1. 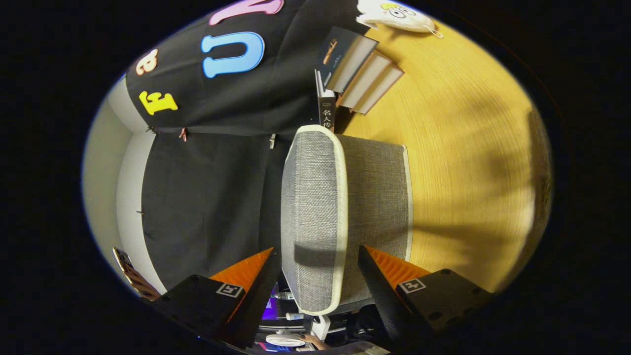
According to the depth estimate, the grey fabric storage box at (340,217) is 140 mm from the camera.
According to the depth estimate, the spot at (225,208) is 871 mm from the camera.
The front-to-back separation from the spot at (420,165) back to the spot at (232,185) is 700 mm.
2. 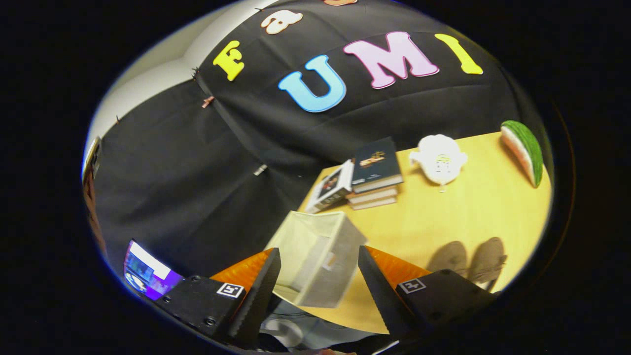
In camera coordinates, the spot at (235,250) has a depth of 839 mm.
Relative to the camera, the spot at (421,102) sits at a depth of 531 mm.
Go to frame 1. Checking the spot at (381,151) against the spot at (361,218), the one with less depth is the spot at (361,218).
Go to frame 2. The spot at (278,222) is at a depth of 1112 mm.
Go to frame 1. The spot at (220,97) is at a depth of 657 mm.
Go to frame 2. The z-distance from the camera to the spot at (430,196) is 414 mm.
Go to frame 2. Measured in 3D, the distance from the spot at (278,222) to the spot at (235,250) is 394 mm.
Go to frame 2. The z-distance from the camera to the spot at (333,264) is 293 mm.
